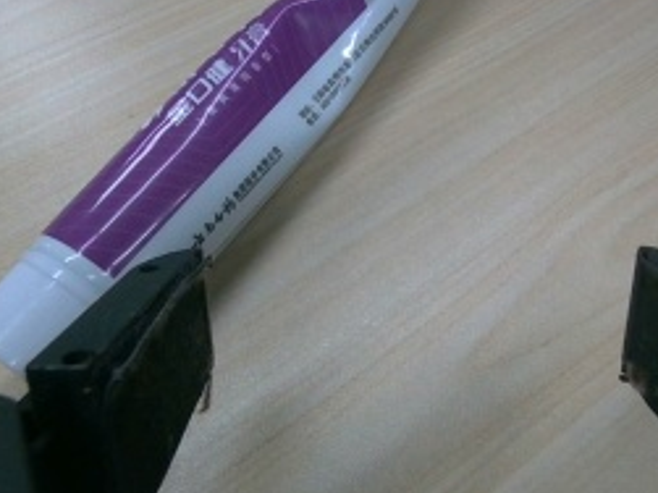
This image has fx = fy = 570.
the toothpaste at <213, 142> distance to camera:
13 centimeters
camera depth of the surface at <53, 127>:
17 centimeters
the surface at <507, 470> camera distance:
11 centimeters
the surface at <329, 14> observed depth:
15 centimeters
